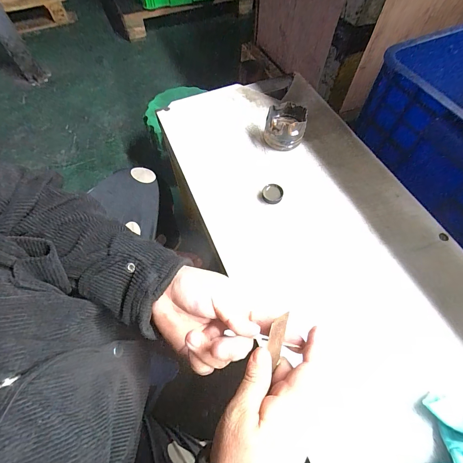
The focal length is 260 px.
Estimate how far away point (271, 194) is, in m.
0.384
